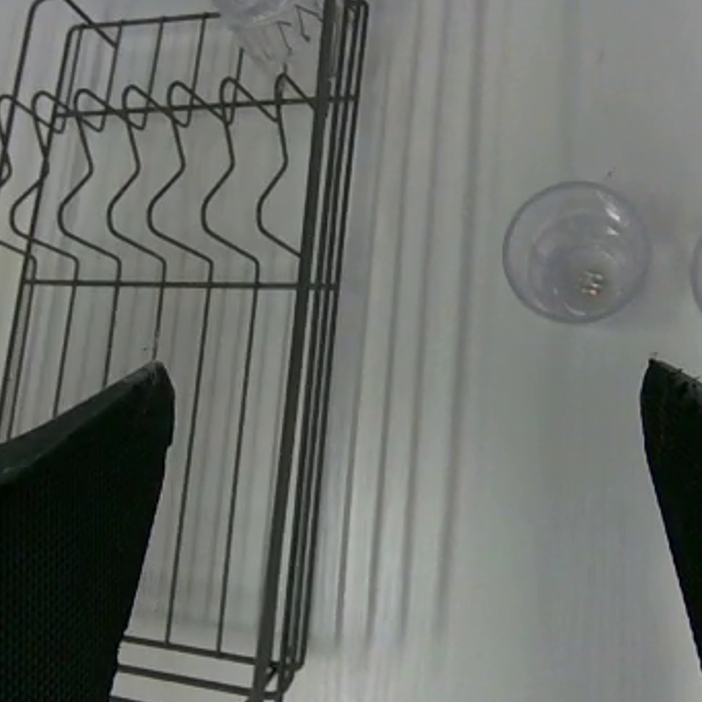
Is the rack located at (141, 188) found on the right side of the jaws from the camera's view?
no

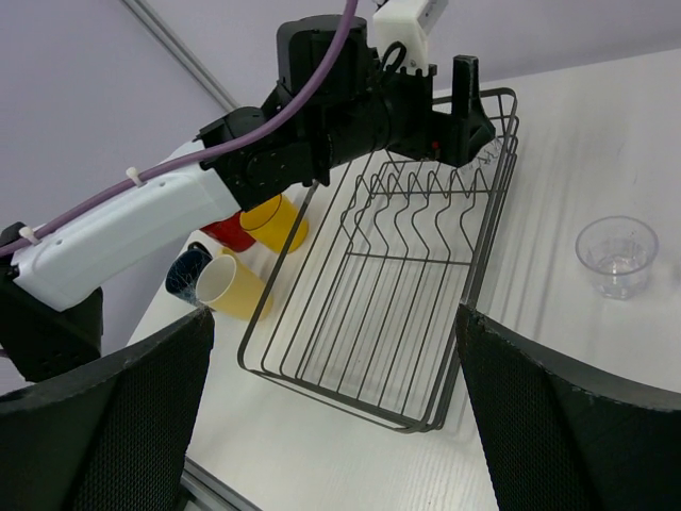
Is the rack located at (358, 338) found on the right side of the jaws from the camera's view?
yes

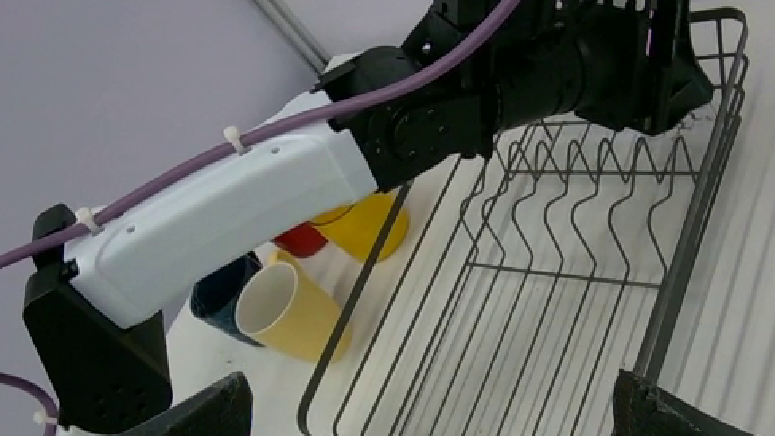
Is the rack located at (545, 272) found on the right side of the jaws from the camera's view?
yes

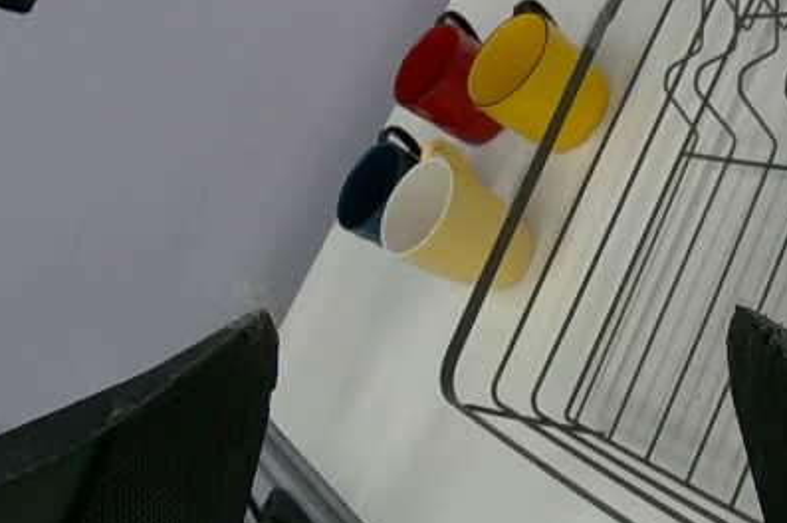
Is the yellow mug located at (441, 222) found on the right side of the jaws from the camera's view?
no

